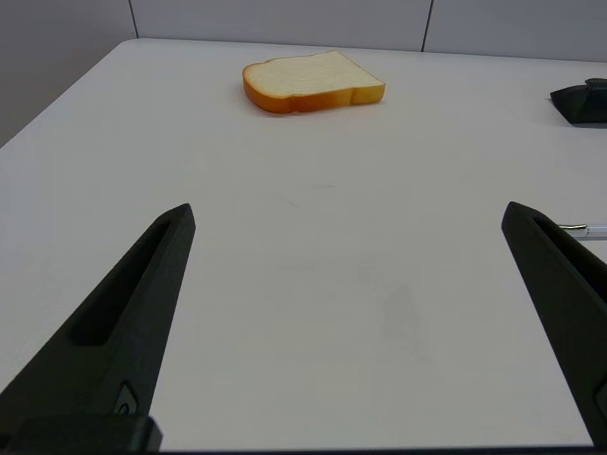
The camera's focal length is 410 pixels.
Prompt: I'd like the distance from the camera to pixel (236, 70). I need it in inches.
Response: About 19.9 in from the camera.

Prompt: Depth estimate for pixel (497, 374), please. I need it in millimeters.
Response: Maybe 203 mm.

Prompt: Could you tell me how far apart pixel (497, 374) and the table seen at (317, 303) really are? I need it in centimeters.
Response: Around 10.2 cm, point to point.

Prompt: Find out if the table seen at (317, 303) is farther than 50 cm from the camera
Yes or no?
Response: no

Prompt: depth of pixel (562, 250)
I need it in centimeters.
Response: Looks like 9.6 cm.

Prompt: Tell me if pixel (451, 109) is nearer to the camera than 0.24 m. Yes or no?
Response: no

